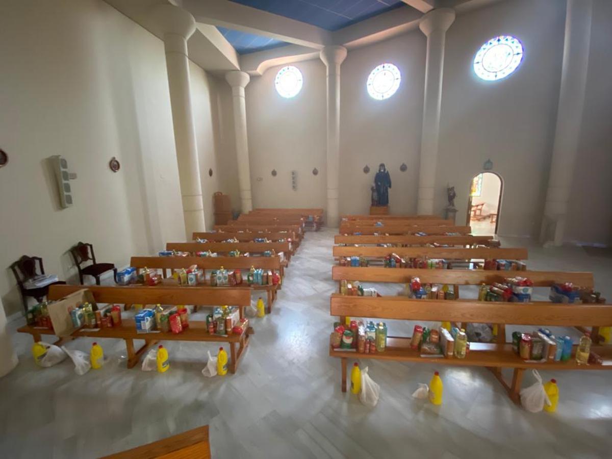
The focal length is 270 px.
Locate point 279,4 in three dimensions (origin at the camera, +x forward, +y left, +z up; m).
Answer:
(7.77, 0.75, 6.44)

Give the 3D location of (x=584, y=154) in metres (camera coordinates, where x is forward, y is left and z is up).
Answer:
(7.71, -7.93, 2.13)

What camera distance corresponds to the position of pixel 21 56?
4434 mm

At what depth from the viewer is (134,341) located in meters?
3.57

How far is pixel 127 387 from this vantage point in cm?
272

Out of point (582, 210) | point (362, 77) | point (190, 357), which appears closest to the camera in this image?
point (190, 357)

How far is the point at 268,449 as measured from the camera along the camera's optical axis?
6.79 feet

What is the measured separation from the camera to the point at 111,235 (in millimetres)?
6281

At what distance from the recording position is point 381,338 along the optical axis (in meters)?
2.60

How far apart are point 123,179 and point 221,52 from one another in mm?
5568

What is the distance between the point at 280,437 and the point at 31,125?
614cm

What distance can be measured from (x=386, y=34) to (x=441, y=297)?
9.57 meters

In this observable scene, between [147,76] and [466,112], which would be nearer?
[147,76]

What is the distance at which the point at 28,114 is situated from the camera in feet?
14.9

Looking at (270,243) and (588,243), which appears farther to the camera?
(588,243)

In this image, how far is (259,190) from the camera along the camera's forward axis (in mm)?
12289

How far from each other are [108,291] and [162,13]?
673 cm

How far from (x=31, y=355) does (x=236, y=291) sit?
2.71 m

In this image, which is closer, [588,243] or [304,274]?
[304,274]

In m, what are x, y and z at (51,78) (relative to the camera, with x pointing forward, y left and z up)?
(4.94, 4.65, 2.76)

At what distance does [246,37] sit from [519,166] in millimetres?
10079

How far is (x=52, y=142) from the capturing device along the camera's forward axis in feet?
16.3

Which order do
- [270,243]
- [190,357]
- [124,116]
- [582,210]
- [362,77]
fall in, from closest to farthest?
[190,357]
[270,243]
[124,116]
[582,210]
[362,77]
